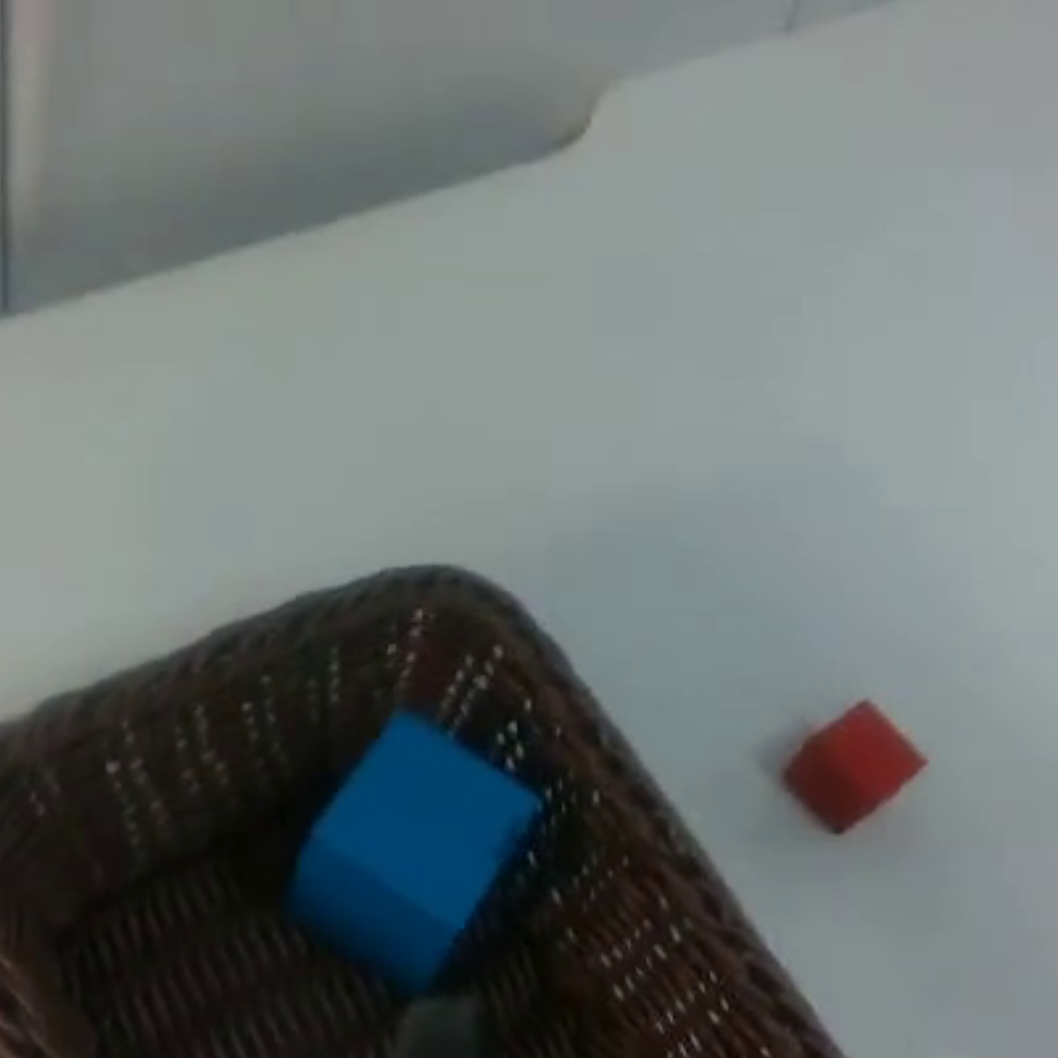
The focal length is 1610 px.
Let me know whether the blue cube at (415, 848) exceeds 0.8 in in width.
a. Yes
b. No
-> a
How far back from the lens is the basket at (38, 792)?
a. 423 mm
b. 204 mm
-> a
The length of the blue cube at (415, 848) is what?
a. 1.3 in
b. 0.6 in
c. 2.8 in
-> c
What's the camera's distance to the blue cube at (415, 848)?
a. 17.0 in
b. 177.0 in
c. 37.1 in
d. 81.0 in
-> a
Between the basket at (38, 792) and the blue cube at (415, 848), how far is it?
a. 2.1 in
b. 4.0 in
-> b
